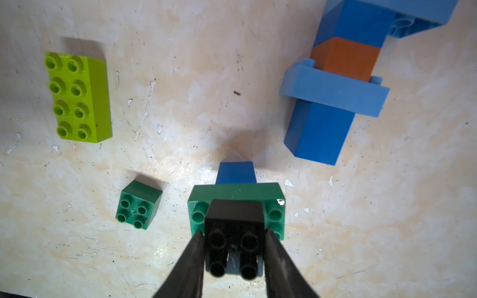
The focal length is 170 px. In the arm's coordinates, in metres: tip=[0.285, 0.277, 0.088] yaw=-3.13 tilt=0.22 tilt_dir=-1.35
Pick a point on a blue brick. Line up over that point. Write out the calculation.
Blue brick: at (236, 172)
Where the gripper would land: (234, 238)
Gap right in the picture ≈ -0.001 m
Gap up in the picture ≈ 0.015 m
Picture right, in the arm's axes = (cos(yaw), sin(yaw)) = (cos(-3.13), sin(-3.13)) = (-1.000, -0.012)
Picture up, in the arm's axes = (-sin(yaw), cos(yaw)) = (0.012, -1.000)
Move = gap right × picture right + gap up × picture up = -0.001 × (-1.000, -0.012) + 0.015 × (0.012, -1.000) = (0.001, -0.015) m
New position = tip + move = (0.285, 0.277) + (0.001, -0.015) = (0.286, 0.262) m
Length of the move = √(0.001² + (-0.015)²) = 0.015 m
Lined up already (within 0.02 m)? 0.015 < 0.02, so yes
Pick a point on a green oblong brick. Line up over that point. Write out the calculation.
Green oblong brick: at (236, 192)
Where the gripper would land: (234, 238)
Gap right in the picture ≈ 0.000 m
Gap up in the picture ≈ 0.016 m
Picture right, in the arm's axes = (cos(yaw), sin(yaw)) = (cos(-3.13), sin(-3.13)) = (-1.000, -0.012)
Picture up, in the arm's axes = (-sin(yaw), cos(yaw)) = (0.012, -1.000)
Move = gap right × picture right + gap up × picture up = 0.000 × (-1.000, -0.012) + 0.016 × (0.012, -1.000) = (0.000, -0.016) m
New position = tip + move = (0.285, 0.277) + (0.000, -0.016) = (0.285, 0.261) m
Length of the move = √(0.000² + (-0.016)²) = 0.016 m
Lined up already (within 0.02 m)? 0.016 < 0.02, so yes
